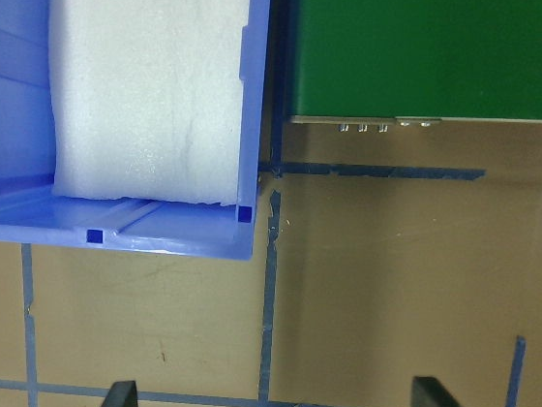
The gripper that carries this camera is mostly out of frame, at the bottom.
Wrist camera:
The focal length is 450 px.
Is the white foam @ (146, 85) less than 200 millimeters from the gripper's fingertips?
no

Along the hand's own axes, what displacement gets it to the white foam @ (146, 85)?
left by 89 millimeters, then up by 155 millimeters, then forward by 239 millimeters

